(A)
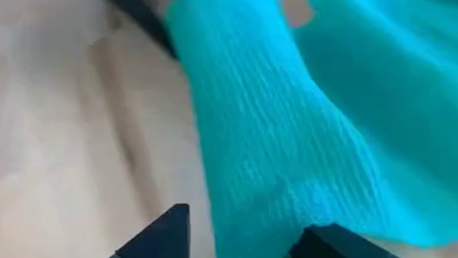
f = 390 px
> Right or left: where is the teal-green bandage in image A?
right
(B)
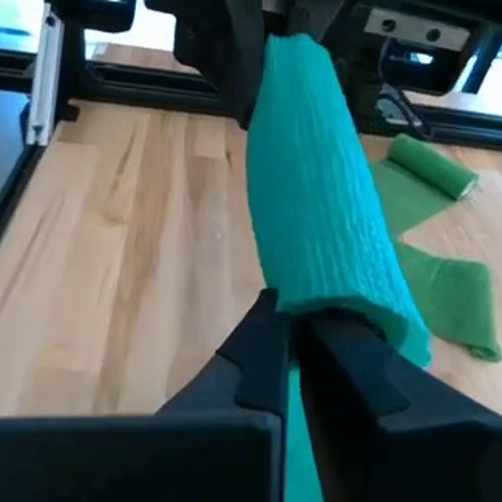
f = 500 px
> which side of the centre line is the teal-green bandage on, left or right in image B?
right
